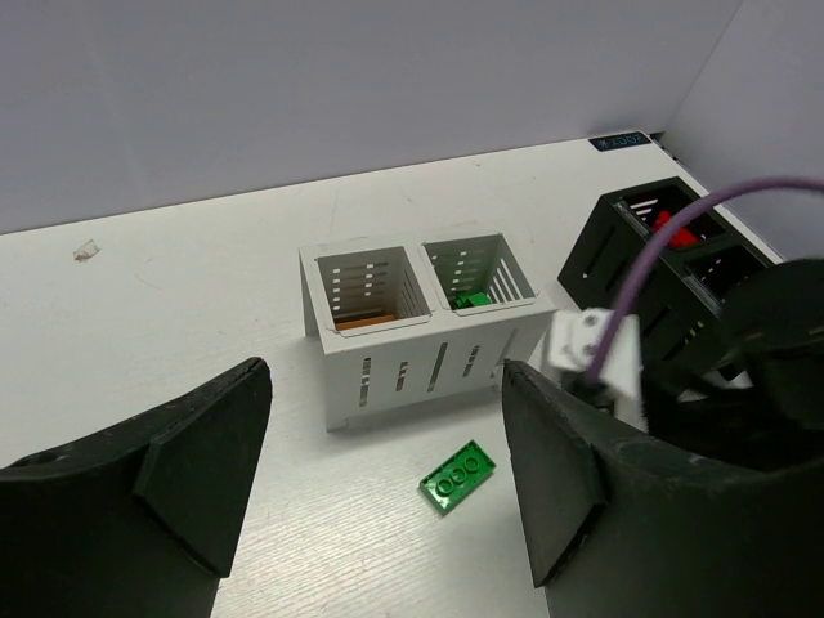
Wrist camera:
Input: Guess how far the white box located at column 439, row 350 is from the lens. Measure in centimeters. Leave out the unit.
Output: 40.1
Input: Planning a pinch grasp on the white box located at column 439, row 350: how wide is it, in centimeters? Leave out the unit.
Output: 18.1
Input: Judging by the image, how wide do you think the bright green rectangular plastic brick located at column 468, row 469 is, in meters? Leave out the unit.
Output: 0.032
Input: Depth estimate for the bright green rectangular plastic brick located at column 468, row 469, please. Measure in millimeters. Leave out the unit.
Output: 441
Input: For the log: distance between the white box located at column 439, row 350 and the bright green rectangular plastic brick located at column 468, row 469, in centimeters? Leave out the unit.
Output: 11.7
